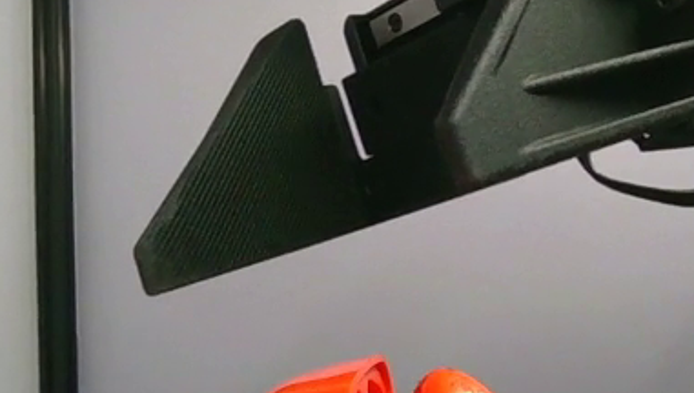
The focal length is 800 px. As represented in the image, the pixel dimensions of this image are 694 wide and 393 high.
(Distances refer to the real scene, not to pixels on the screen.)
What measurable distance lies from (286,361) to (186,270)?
2.294ft

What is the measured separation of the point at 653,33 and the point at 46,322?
3.013 ft

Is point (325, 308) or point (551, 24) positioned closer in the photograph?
point (551, 24)

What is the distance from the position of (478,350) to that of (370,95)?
605 mm

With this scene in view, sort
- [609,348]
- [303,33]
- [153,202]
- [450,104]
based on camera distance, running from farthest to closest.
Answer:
[153,202] → [609,348] → [303,33] → [450,104]

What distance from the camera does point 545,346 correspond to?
2.539 feet

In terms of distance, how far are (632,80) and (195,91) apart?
80.8 centimetres

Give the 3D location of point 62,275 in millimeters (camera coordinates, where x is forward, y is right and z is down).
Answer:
(967, -316, 88)

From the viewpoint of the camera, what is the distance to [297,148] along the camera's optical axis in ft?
0.76

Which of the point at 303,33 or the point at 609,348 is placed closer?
the point at 303,33

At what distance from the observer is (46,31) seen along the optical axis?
0.97 metres

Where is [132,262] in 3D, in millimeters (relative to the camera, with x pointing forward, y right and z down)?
(956, -238, 74)

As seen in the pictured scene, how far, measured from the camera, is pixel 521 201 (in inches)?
30.73

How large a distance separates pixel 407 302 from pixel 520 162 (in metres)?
0.71

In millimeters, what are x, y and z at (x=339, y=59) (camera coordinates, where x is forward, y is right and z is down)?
(852, -5, -147)

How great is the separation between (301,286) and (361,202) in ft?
2.10

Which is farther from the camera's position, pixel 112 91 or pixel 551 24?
pixel 112 91

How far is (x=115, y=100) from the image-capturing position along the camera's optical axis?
3.157 feet

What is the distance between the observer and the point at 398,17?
0.24 m

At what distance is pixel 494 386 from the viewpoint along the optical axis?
0.80 metres

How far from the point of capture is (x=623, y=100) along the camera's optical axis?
0.15 m

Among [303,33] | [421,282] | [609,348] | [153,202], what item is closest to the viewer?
[303,33]

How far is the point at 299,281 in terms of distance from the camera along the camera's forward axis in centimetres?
87.6
